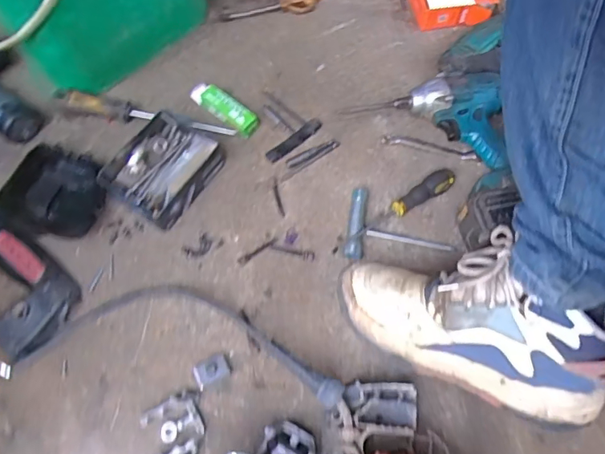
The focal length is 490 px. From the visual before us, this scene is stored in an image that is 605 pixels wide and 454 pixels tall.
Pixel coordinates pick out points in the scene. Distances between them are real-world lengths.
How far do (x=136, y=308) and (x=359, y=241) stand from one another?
0.903 feet

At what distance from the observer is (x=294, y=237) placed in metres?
0.612

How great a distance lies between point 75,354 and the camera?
549 millimetres

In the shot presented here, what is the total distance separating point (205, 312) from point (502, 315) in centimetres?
32.2

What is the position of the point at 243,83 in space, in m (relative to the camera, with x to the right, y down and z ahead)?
(-0.085, -0.207, 0.705)

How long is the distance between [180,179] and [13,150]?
0.774ft

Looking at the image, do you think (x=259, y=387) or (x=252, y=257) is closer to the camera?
(x=259, y=387)

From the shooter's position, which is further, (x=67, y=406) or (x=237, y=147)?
(x=237, y=147)

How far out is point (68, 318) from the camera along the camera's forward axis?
0.560 meters

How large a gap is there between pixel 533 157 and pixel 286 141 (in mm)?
320

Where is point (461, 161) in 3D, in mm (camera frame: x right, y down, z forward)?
(216, -89, 661)

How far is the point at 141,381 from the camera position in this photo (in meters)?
0.545

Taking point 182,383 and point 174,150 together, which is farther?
point 174,150

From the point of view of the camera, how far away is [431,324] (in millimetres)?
479

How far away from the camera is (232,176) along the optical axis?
0.647 meters

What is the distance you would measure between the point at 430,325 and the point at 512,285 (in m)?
0.085

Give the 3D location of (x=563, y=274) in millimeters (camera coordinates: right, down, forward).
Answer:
(221, 40, 413)

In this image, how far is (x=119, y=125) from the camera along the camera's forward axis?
67.8cm

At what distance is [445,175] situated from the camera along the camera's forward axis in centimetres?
61.7

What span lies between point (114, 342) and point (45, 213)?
190 mm

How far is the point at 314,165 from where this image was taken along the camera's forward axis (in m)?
0.655
